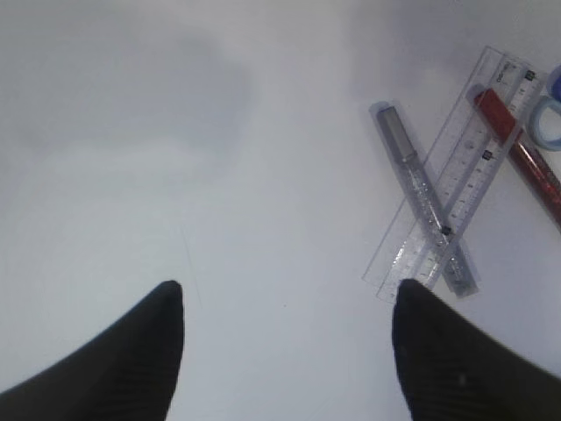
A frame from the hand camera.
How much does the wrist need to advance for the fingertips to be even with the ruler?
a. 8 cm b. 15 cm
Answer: b
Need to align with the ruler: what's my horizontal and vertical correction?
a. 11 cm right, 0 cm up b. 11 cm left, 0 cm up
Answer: a
